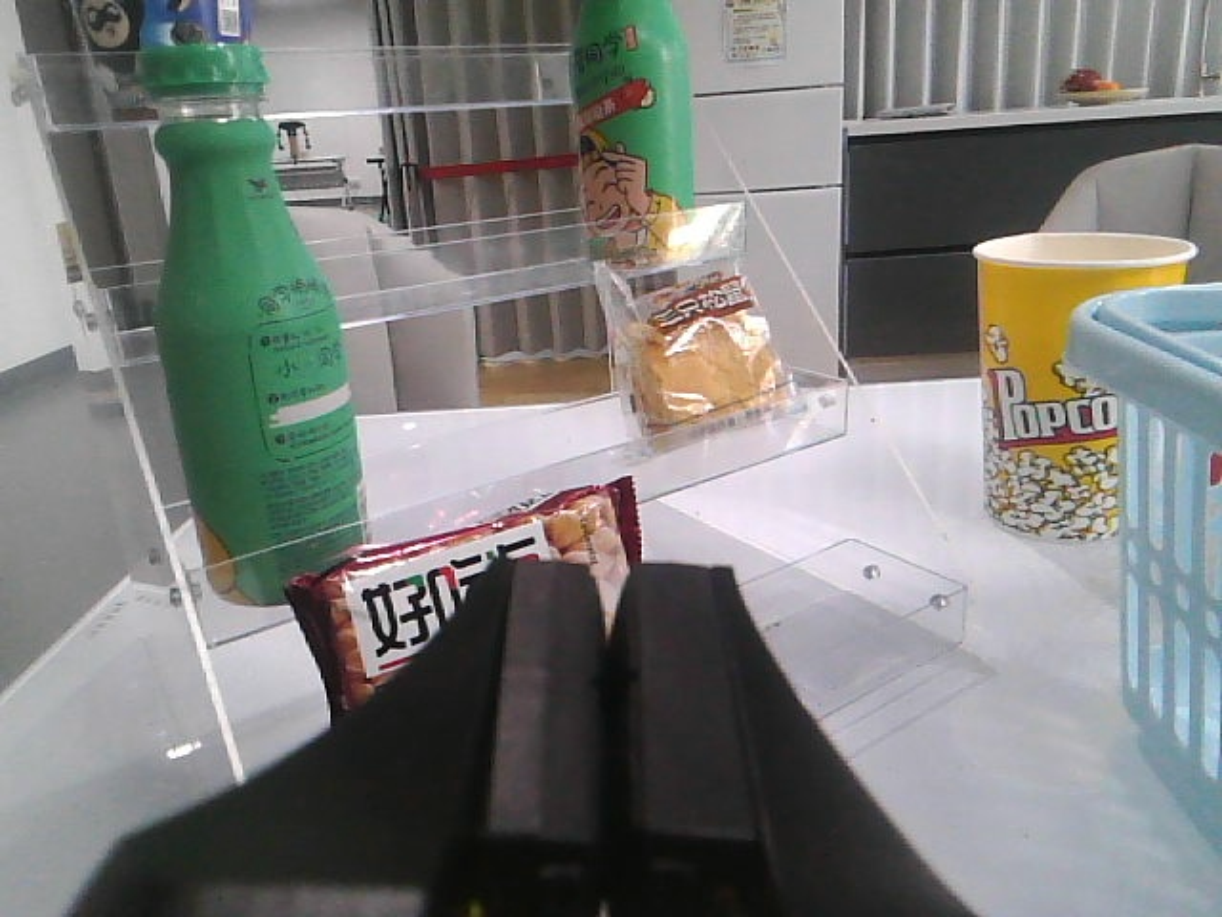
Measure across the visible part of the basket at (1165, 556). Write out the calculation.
Actual size ≈ 19.2 cm
Opposite edges: (1142, 289), (1142, 747)
Size in the image = 747 − 289 = 458 px
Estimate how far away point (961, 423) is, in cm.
81.3
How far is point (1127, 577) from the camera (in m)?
0.393
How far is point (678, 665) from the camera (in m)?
0.091
